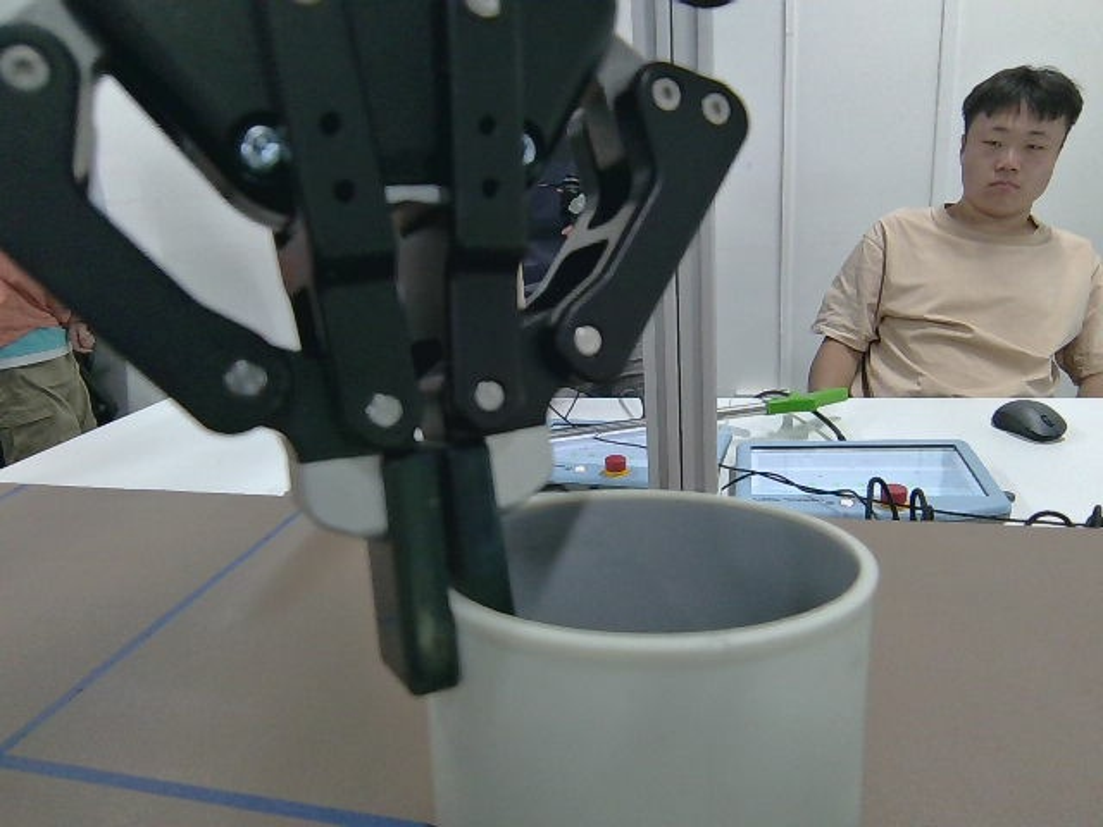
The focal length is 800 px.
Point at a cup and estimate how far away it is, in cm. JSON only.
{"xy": [673, 679], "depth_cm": 11.6}
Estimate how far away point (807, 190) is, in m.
2.416
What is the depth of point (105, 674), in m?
0.576
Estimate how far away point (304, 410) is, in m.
0.123
